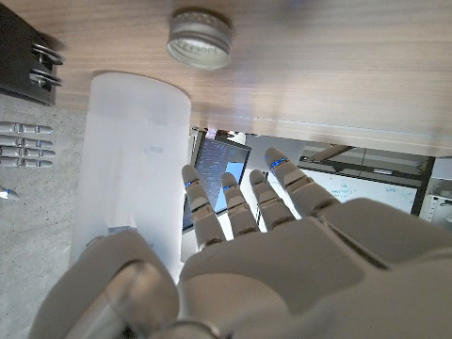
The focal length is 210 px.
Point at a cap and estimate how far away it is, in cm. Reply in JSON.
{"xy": [199, 38], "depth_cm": 10.7}
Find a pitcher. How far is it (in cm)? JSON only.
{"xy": [132, 169], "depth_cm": 24.3}
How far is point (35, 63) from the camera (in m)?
0.167
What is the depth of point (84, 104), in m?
0.573
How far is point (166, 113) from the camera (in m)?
0.254
